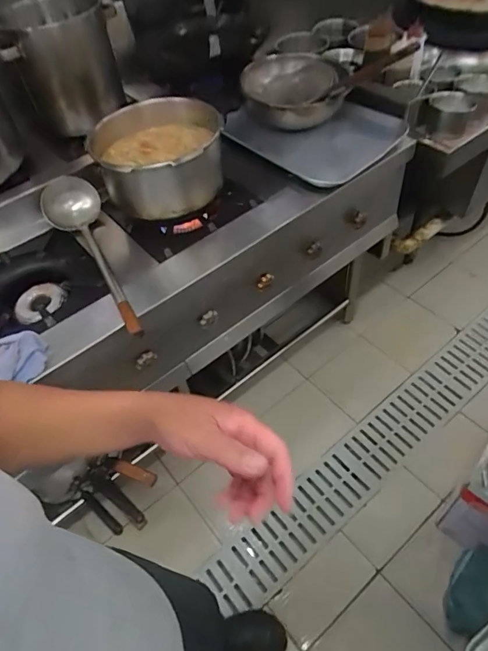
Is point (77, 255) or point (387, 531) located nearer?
point (77, 255)

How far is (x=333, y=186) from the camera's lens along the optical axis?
1.070 metres

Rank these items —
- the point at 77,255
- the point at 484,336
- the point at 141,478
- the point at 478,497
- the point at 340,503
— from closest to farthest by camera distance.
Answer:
the point at 77,255, the point at 478,497, the point at 141,478, the point at 340,503, the point at 484,336

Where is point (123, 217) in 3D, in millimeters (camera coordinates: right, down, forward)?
(-290, -261, 1079)

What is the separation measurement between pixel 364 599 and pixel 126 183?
1.282 meters

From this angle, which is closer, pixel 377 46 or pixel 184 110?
pixel 184 110

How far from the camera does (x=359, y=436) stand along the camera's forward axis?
62.66 inches

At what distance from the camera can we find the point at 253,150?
3.851ft

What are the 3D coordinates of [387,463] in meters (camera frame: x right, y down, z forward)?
(0.493, 0.475, 1.535)

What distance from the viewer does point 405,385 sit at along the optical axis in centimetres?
173.0

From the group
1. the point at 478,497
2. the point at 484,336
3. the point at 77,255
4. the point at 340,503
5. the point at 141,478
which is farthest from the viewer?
the point at 484,336

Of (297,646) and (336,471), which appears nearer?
(297,646)

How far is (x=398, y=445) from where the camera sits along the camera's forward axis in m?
1.582

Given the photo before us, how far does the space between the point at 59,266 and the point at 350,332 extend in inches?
48.57

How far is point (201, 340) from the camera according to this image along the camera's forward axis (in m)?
1.083

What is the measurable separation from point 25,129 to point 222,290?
2.230ft

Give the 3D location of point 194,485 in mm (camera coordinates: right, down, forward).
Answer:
(-169, 543, 1519)

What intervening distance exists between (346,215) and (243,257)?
1.265 ft

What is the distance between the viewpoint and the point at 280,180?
112.4 cm

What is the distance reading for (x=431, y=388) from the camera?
1728 millimetres

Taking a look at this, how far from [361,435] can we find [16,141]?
54.49 inches

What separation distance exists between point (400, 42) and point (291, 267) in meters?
0.829

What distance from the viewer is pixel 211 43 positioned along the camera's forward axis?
1524 mm
